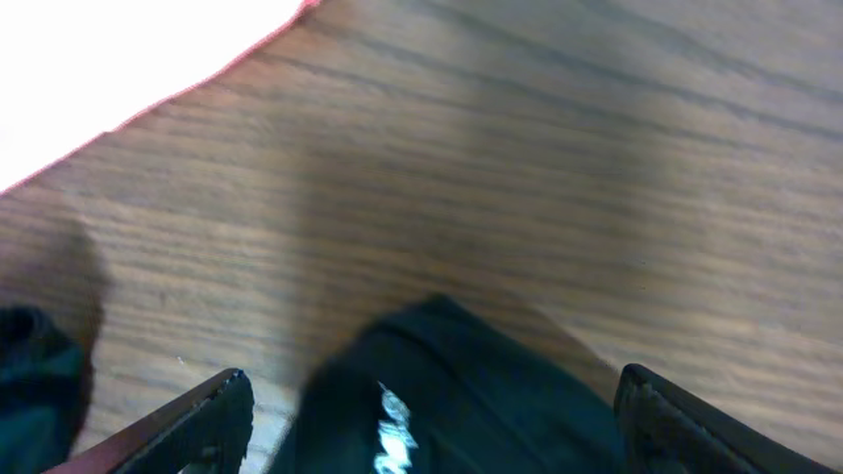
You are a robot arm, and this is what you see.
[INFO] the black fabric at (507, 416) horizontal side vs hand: right
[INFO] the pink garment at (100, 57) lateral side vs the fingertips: left
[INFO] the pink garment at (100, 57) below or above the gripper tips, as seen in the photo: above
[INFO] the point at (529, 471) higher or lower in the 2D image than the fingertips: lower
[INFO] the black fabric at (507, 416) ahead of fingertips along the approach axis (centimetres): 2.3
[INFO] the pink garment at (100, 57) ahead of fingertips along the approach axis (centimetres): 7.2
